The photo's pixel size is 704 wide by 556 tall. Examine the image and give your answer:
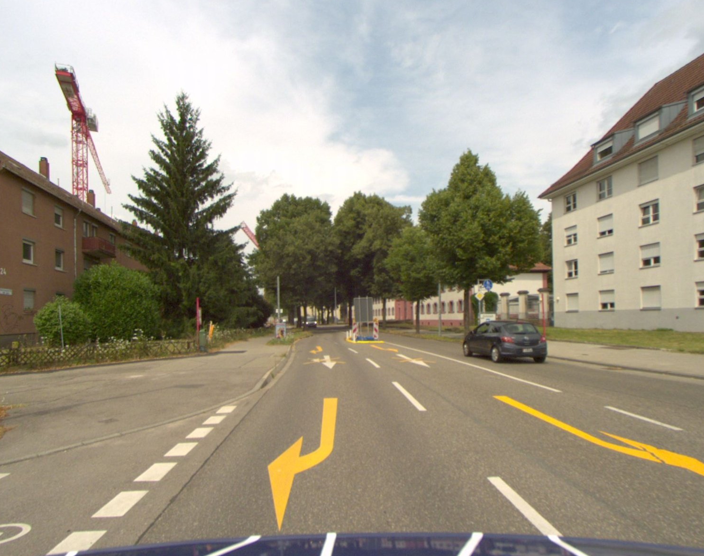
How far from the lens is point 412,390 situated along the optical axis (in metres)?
9.38

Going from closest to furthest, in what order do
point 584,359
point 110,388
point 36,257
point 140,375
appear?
point 110,388 < point 140,375 < point 584,359 < point 36,257

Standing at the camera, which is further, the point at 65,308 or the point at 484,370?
the point at 65,308

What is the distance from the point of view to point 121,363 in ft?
48.6

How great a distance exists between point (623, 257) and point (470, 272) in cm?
1327

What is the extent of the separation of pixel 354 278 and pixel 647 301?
32.9 meters

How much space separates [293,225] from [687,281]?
37.7 metres

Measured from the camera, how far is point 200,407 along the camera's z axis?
7.80 meters

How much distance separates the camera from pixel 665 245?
1089 inches

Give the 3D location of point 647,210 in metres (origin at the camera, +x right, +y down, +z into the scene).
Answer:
(19.20, -4.27, 29.72)

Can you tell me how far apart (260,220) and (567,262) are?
1471 inches

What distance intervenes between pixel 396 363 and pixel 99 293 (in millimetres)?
19295

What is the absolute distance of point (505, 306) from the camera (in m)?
46.4

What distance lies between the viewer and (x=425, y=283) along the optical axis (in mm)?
34010

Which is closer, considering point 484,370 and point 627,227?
point 484,370

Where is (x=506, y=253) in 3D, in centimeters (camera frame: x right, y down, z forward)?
(819, -123, 2383)

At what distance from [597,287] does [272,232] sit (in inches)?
1362

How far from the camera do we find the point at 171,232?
99.2 feet

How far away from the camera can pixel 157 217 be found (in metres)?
31.5

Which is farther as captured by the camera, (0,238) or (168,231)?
(168,231)

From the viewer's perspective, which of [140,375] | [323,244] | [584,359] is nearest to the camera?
[140,375]

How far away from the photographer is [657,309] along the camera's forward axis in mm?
28047

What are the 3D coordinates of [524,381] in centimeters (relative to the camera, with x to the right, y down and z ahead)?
(431, 262, 1088)
